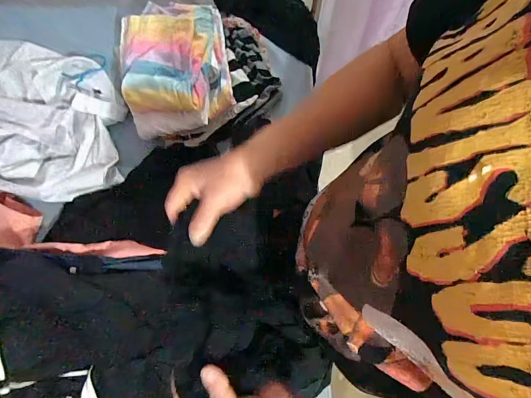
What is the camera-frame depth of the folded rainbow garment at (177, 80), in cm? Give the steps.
Edges: (175, 3), (175, 141)
Physical span across the line of sight ≈ 30.1 cm
Span in the image = 141 - 3 = 138 px
Focal length ≈ 310 px
Distance = focal length · physical span / span in the image = 310 · 30.1 / 138 = 67.6 cm
